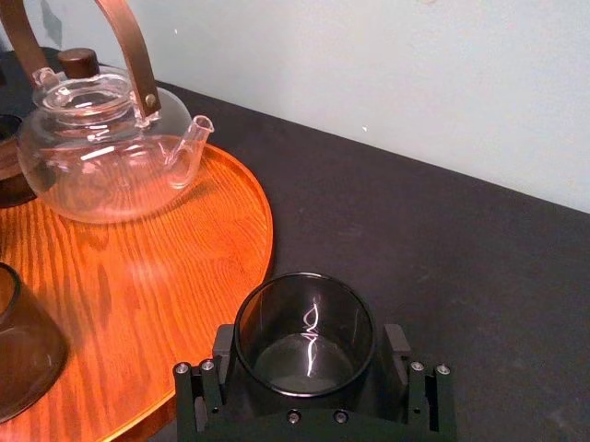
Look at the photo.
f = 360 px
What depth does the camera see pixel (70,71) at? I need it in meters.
approximately 0.267 m
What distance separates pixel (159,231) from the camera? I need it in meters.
approximately 0.303 m
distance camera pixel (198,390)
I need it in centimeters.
approximately 14.8 cm
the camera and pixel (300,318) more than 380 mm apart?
no
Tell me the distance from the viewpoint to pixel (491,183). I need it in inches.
approximately 14.1 in
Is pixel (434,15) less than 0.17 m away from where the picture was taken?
no
